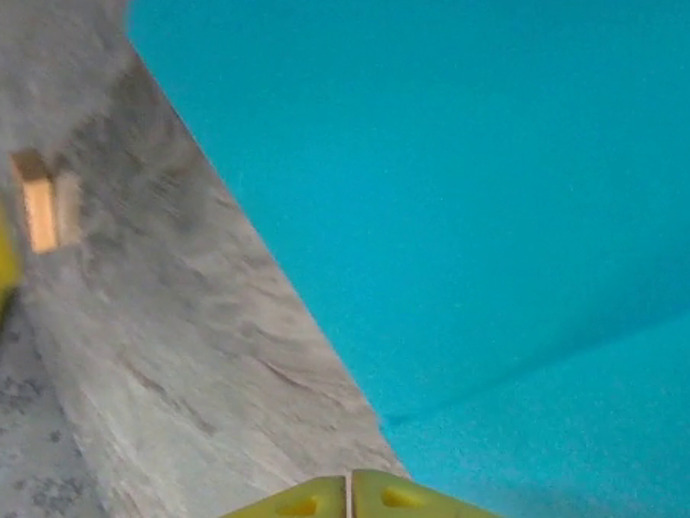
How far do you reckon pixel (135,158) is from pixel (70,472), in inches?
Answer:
~20.1 in
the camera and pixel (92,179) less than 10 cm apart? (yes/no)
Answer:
no
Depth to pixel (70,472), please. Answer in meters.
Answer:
~0.618 m
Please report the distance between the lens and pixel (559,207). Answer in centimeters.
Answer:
~9.4 cm
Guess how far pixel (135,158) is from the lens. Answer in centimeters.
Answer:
~23.2 cm
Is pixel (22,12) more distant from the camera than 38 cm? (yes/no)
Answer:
no
